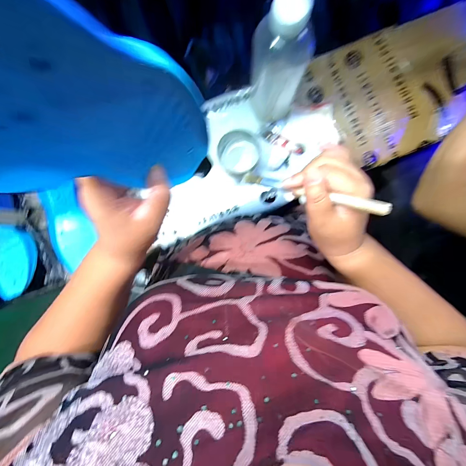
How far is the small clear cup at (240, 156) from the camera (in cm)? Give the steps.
Opposite edges: (238, 129), (238, 176)
Physical size ≈ 9.0 cm
Size in pixels = 176 − 129 = 47 px
Focal length ≈ 250 px
Depth = focal length × physical size / size in pixels = 250 × 9.0 / 47 = 47.9 cm
